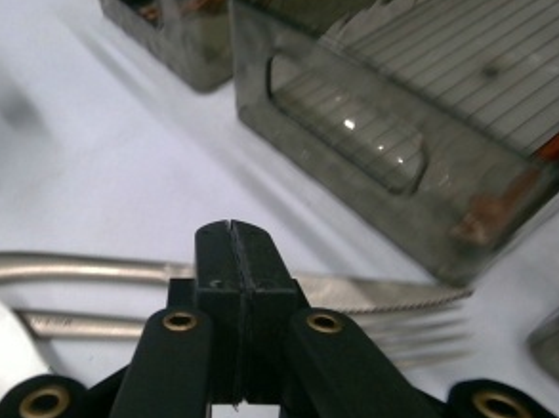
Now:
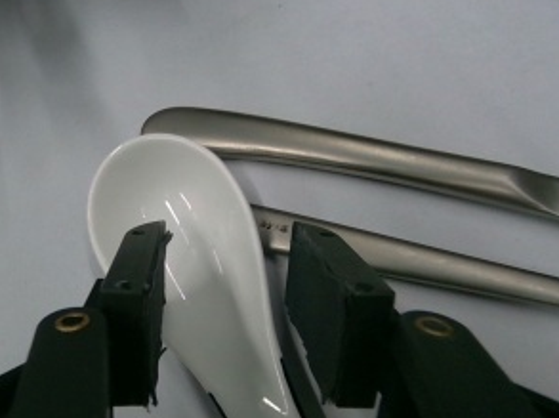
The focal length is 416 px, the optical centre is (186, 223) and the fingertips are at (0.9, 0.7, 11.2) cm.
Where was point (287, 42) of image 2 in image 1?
[62, 197]
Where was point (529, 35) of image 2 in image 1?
[191, 179]
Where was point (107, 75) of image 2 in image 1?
out of view
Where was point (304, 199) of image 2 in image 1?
[63, 300]
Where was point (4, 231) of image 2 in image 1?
out of view
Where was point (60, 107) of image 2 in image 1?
out of view
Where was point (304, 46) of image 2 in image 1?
[72, 199]
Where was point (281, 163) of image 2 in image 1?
[51, 279]
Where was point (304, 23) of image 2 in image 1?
[74, 183]
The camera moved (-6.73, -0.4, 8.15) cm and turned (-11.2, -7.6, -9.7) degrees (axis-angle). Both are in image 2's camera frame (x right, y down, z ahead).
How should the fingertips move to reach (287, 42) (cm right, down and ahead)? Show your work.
Match in image 1: (62, 197)
Lens distortion: small
Without the rotation = (62, 197) rotated by (11.2, 7.6, 9.7) degrees = (130, 99)
Parallax in x = 130 - 287 = -157 px
Pixels from centre = 130 - 186 = -56 px
Depth = (focal length * move right - pixels from centre * move ahead) / parallax = (416 * (-6.73) - (-56) * 8.15) / (-157) = (-2799.68 - (-456.4)) / (-157) = -2343.28 / (-157) = 14.9 cm
Right of the camera = (x - centre x) * depth / focal length = (287 - 186) * 14.9 / 416 = 3.6 cm
Down from the camera = (y - centre y) * depth / focal length = (42 - 223) * 14.9 / 416 = -6.5 cm
From the fingertips = (right, down, depth) - fingertips = (3.6, -6.5, 14.9) - (0.9, 0.7, 11.2) = (2.7, -7.2, 3.7) cm
Between the fingers? no
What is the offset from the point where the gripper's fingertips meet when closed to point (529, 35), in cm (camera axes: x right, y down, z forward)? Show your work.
Match in image 1: (191, 179)
Lens distortion: small
Without the rotation = (191, 179) rotated by (11.2, 7.6, 9.7) degrees = (263, 100)
Parallax in x = 263 - 529 = -266 px
Pixels from centre = 263 - 186 = 77 px
Depth = (focal length * move right - pixels from centre * move ahead) / parallax = (416 * (-6.73) - 77 * 8.15) / (-266) = (-2799.68 - 627.55) / (-266) = -3427.23 / (-266) = 12.9 cm
Right of the camera = (x - centre x) * depth / focal length = (529 - 186) * 12.9 / 416 = 10.6 cm
Down from the camera = (y - centre y) * depth / focal length = (35 - 223) * 12.9 / 416 = -5.8 cm
From the fingertips = (right, down, depth) - fingertips = (10.6, -5.8, 12.9) - (0.9, 0.7, 11.2) = (9.7, -6.5, 1.7) cm
Between the fingers? no
